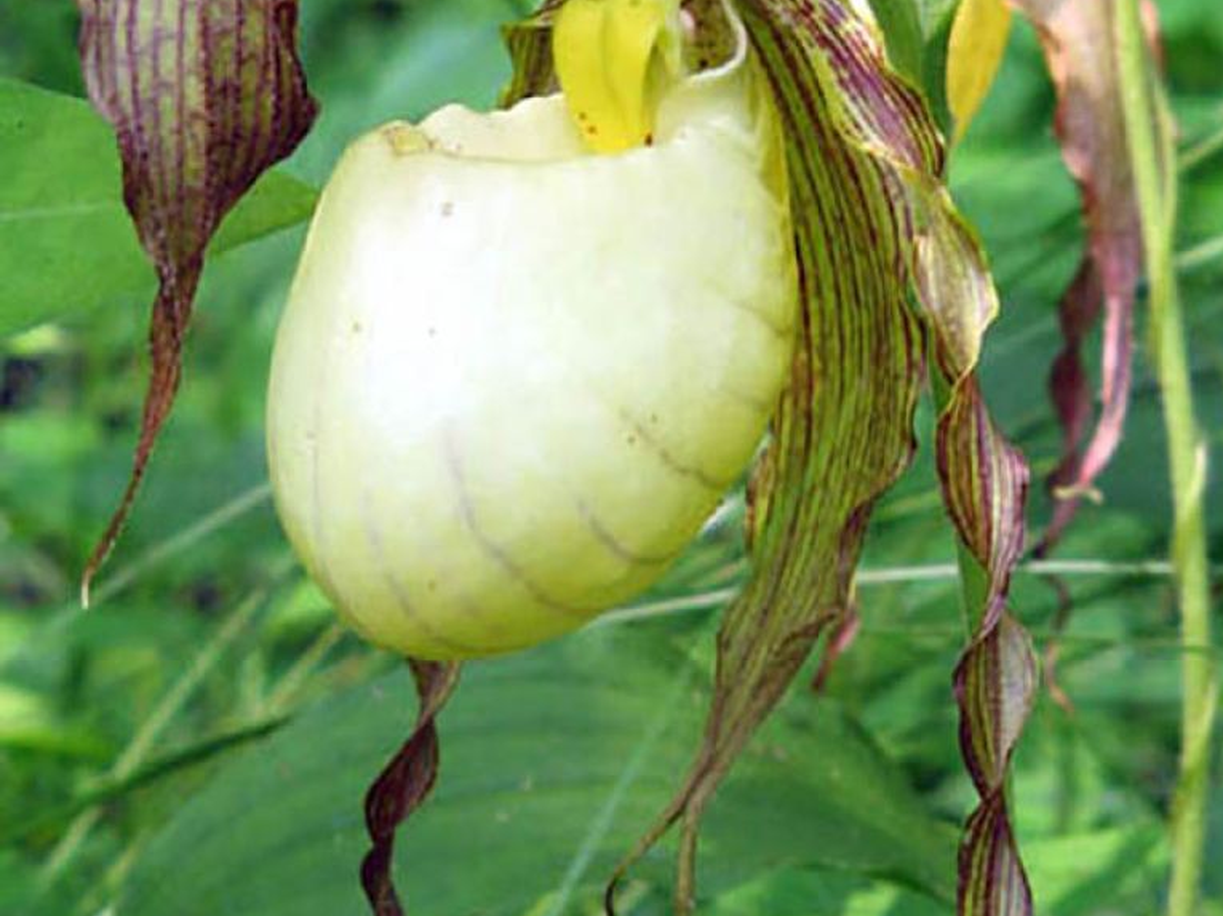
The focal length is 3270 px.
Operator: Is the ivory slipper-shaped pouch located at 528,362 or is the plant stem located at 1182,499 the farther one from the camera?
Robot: the plant stem
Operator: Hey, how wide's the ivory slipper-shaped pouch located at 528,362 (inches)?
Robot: 1.6 in
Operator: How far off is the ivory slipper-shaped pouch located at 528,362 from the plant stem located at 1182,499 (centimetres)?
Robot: 8.2 cm
